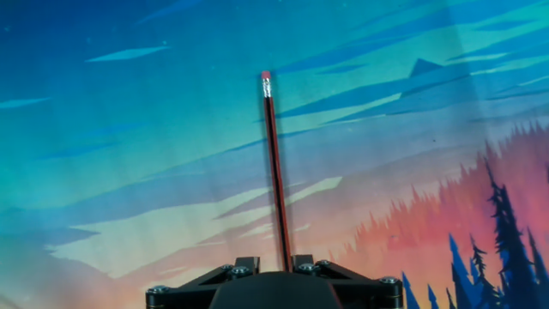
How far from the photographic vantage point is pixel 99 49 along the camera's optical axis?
0.306 metres

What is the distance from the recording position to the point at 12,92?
0.309 metres

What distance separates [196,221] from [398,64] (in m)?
0.202

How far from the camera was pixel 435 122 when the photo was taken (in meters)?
0.305

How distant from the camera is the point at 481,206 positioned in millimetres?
308

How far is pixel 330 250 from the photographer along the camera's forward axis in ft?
1.028

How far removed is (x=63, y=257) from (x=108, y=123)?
0.115 m

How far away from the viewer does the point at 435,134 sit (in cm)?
30.5

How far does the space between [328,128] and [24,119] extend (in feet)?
0.794

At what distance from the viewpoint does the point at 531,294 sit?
0.312 meters

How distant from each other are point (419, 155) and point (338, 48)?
0.106m

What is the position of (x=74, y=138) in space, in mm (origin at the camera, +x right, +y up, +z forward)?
(-162, 17, 310)

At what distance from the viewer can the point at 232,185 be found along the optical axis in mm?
311

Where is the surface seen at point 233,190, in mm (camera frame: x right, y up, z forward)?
(-35, -25, 311)

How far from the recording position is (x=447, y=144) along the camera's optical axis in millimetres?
306

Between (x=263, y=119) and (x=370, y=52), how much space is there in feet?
0.321

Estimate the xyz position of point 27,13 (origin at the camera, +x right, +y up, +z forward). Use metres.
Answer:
(-0.198, 0.116, 0.306)

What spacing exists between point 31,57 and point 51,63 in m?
0.017
